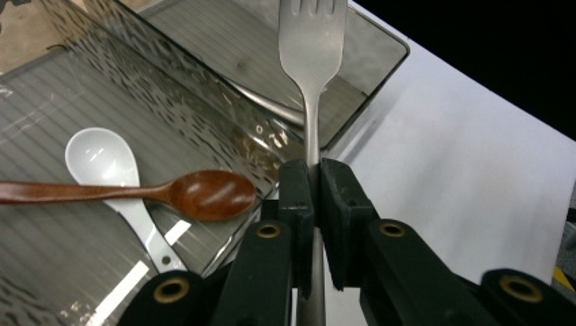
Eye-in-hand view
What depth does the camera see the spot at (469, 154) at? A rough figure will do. 13 inches
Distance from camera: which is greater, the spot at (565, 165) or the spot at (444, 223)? The spot at (565, 165)
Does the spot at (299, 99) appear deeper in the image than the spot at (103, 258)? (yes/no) Yes
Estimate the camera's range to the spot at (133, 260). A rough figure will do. 8 inches
